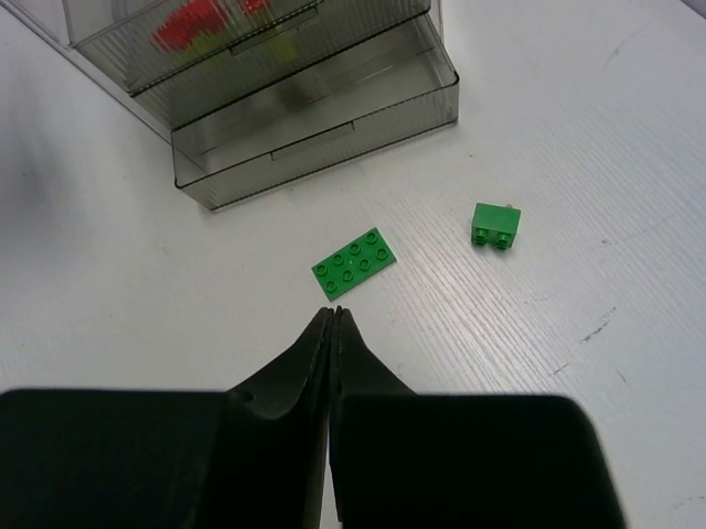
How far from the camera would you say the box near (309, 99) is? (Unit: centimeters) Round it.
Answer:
roughly 41 centimeters
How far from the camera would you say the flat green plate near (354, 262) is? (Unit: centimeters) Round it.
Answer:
roughly 35 centimeters
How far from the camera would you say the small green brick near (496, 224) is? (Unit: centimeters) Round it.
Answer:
roughly 31 centimeters
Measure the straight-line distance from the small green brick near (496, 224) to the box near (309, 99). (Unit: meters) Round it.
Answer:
roughly 0.22 meters
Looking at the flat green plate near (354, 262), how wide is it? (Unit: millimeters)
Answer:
roughly 33 millimeters
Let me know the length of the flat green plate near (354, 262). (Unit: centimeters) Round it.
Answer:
roughly 6 centimeters
